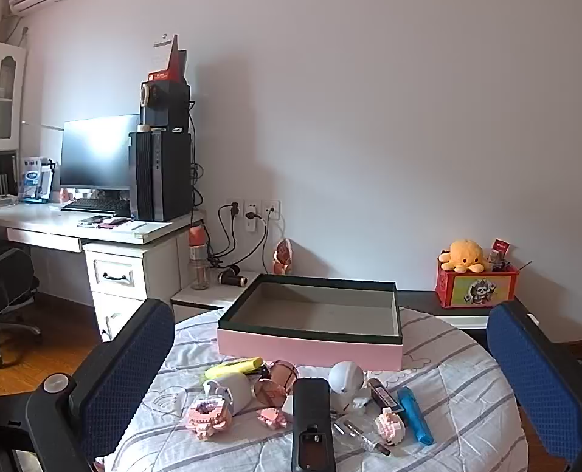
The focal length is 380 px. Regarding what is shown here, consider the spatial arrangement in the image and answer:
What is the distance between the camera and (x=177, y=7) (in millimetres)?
1631

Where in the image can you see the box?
(311, 331)

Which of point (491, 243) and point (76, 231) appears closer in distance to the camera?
point (76, 231)

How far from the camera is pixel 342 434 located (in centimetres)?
38.3

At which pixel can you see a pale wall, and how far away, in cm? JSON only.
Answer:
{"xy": [427, 84], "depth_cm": 148.2}

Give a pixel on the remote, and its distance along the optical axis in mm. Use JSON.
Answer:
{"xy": [314, 432], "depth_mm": 370}

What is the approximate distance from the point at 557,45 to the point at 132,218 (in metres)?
2.137

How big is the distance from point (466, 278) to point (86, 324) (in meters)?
2.077

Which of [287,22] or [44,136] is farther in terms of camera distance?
[44,136]

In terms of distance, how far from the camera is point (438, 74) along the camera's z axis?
146.2cm

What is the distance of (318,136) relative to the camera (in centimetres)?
162.0

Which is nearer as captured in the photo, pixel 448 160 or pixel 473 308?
pixel 473 308

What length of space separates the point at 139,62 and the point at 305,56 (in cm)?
90.3

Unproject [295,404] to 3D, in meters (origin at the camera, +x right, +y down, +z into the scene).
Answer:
(0.001, 0.201, 0.414)

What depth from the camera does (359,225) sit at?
5.447 ft

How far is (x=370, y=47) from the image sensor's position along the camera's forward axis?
4.912 ft

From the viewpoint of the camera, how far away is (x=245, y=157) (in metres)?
1.701

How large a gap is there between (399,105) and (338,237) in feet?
2.148

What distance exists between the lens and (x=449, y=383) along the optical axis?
47.0cm

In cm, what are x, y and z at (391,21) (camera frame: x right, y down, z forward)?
(44.4, -96.8, 145.4)
